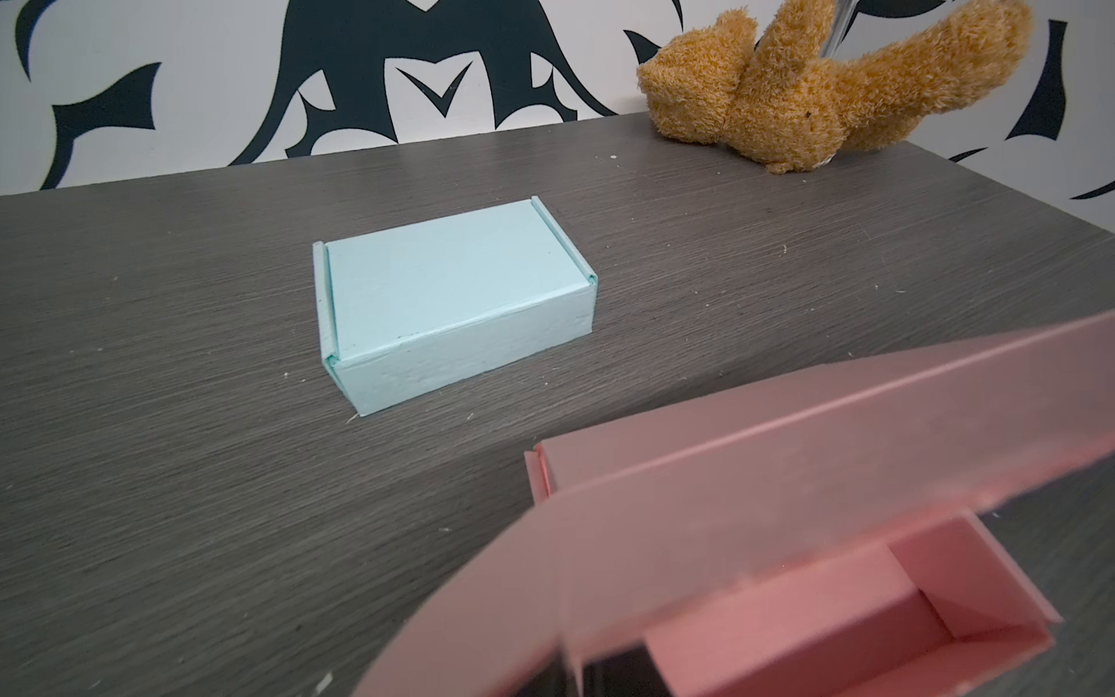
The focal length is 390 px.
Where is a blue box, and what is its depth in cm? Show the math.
Pixel: (446, 289)
Endpoints: (319, 333), (596, 275)
Span in pixels = sqrt((596 - 319)^2 + (333 - 275)^2) = 283 px
Physical span: about 15.4 cm
Depth = focal length * physical span / span in pixels = 390 * 15.4 / 283 = 21.2 cm
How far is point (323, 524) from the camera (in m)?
0.182
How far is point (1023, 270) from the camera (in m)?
0.333
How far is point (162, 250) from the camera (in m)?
0.306
